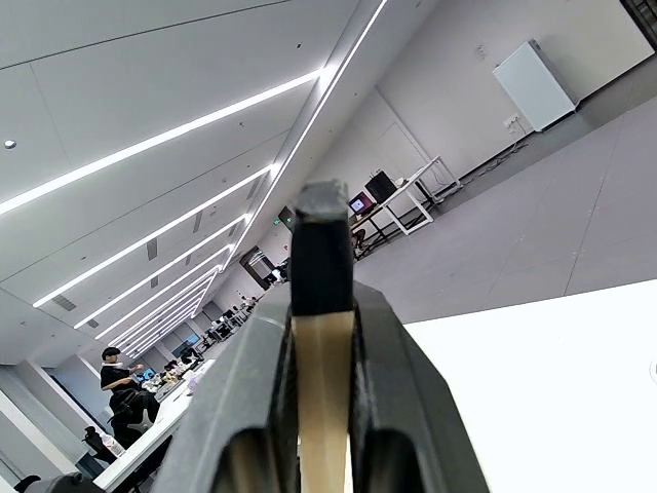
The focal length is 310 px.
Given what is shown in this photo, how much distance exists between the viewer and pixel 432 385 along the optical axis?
59 mm

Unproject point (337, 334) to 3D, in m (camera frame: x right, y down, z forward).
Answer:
(0.002, 0.015, 0.069)

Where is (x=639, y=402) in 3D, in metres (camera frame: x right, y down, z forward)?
(0.263, 0.115, 0.257)

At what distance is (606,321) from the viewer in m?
0.343

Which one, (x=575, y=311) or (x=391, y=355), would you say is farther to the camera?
(x=575, y=311)

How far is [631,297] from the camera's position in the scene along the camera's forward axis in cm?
34.4

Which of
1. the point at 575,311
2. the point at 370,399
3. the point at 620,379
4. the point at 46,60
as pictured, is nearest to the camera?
the point at 370,399

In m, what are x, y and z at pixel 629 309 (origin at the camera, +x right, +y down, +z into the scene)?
(0.327, 0.047, 0.333)

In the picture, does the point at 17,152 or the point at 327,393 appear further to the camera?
the point at 17,152

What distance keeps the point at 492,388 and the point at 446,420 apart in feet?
1.310

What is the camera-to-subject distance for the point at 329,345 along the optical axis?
2.74 inches

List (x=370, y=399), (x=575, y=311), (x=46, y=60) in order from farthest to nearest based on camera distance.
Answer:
(x=46, y=60), (x=575, y=311), (x=370, y=399)

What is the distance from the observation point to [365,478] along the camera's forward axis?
58mm

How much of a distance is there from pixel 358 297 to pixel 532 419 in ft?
1.140

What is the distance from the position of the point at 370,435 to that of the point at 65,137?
2.705 metres

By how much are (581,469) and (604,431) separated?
0.039m

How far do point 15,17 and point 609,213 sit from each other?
115.55 inches

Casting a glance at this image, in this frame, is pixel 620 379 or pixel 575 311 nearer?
pixel 620 379

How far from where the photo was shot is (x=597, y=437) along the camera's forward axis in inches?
10.25

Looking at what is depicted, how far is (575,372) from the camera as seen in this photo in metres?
0.324

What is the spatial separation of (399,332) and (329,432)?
0.032m

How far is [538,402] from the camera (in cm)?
32.7

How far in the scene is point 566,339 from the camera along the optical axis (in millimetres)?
365
